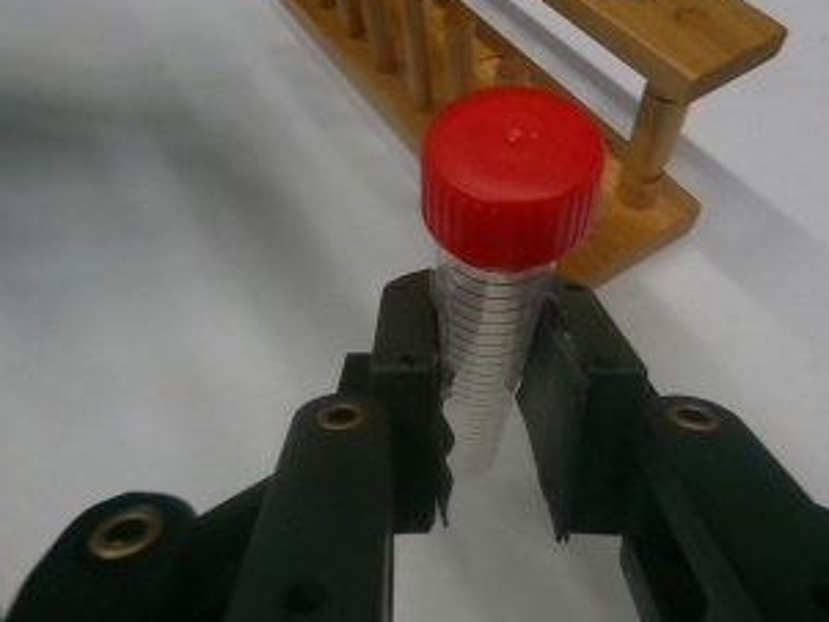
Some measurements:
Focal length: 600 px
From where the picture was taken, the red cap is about 57 mm away.
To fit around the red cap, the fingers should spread 17 mm.
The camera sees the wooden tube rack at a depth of 229 mm.
